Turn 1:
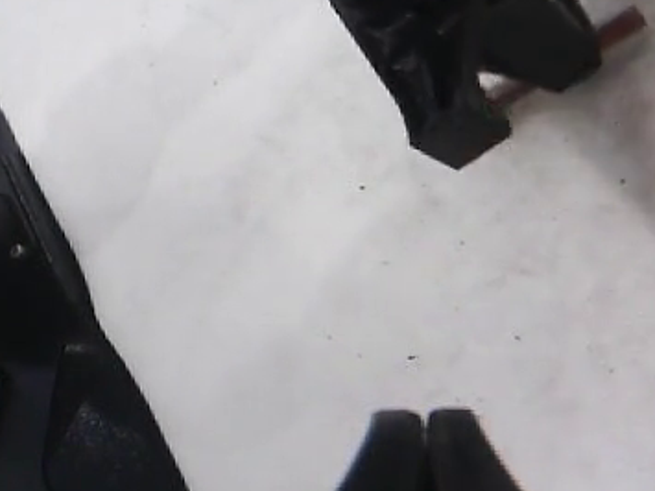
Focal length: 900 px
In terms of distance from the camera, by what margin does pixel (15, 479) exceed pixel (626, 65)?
Roughly 0.185m
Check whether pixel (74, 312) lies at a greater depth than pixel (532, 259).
Yes
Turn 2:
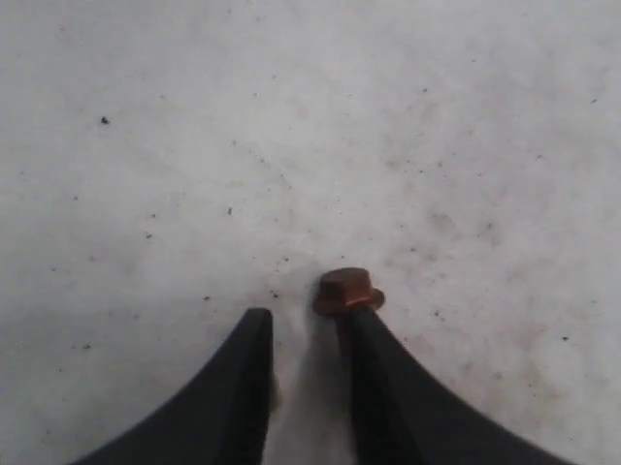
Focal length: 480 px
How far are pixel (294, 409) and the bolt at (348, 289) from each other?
Roughly 0.040m
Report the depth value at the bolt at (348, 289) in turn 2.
Roughly 0.127m
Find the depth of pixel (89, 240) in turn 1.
Roughly 0.506m
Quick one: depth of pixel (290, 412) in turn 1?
Roughly 0.383m
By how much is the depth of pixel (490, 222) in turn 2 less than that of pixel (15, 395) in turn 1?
0.355m
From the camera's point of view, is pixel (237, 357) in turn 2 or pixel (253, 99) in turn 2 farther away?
Pixel (253, 99) in turn 2
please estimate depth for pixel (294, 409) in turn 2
Roughly 0.137m
